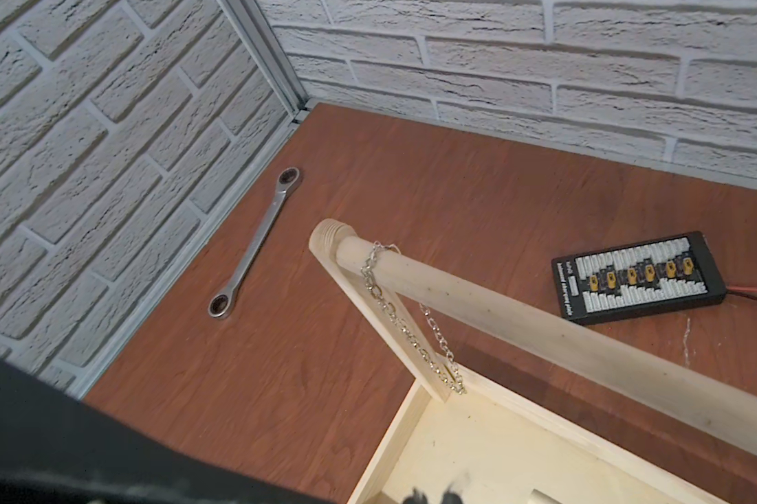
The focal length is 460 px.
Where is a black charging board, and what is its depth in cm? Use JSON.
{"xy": [657, 275], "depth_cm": 43.6}
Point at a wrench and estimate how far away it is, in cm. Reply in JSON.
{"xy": [221, 304], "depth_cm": 58.1}
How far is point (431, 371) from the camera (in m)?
0.389
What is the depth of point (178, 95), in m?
0.648
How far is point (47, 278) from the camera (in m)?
0.569
